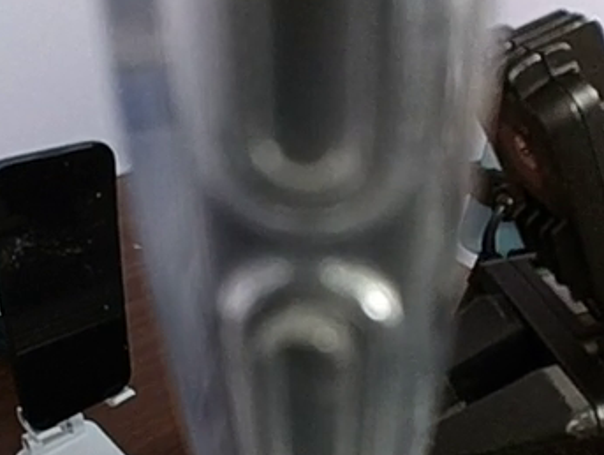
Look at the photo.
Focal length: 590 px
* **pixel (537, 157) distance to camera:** 4 inches
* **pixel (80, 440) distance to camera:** 14 inches
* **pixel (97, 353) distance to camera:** 12 inches
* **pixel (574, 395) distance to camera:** 5 inches
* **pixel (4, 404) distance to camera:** 15 inches
